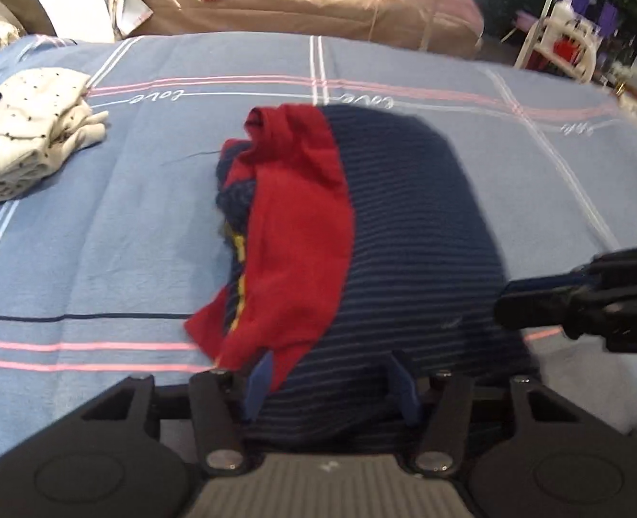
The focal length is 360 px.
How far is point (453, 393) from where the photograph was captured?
8.8cm

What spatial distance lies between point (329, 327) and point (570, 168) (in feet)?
1.278

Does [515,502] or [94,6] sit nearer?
[515,502]

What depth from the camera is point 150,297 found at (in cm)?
21.2

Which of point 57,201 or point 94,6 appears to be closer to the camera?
point 57,201

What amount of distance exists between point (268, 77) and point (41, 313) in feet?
1.170

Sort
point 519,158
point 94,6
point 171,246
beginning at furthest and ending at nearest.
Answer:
point 94,6
point 519,158
point 171,246

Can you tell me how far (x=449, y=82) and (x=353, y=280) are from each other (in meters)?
0.409

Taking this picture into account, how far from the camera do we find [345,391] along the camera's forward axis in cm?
16.3

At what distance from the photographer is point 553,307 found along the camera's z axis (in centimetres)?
13.8

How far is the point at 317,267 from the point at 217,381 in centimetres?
10.7

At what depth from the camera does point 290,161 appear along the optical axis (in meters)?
0.246

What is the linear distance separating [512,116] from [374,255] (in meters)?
0.371

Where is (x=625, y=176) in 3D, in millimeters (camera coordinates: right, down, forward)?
(450, -125, 371)

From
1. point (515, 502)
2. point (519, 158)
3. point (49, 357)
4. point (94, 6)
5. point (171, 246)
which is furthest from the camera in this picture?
point (94, 6)

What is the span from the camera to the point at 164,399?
0.091 meters

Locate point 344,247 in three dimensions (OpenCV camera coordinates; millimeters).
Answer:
(16, -7, 212)

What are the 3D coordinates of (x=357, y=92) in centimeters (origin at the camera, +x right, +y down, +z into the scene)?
(4.6, -20.2, 40.1)

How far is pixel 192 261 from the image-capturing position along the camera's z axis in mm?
231

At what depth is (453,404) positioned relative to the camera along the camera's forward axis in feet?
0.267

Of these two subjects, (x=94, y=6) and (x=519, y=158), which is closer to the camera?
(x=519, y=158)

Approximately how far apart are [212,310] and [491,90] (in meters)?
0.508

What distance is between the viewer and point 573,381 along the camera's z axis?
203 millimetres
